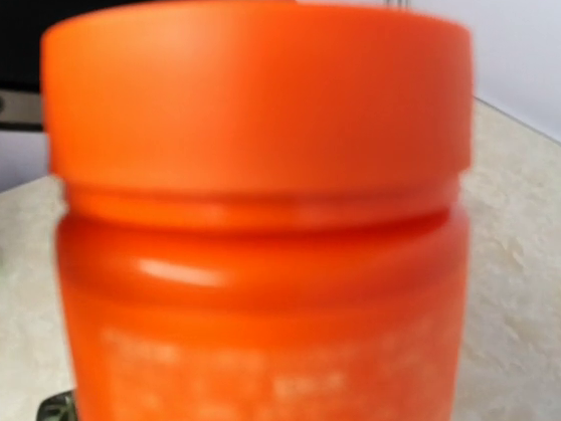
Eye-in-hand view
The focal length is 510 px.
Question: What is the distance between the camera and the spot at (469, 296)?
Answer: Approx. 44.7 centimetres

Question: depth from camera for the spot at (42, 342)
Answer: Approx. 44.6 centimetres

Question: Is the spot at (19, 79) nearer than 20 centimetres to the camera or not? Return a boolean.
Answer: True

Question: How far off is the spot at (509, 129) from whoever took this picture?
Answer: Approx. 66.8 centimetres

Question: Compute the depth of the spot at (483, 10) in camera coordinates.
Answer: Approx. 70.9 centimetres

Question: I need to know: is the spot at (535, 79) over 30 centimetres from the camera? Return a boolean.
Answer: True

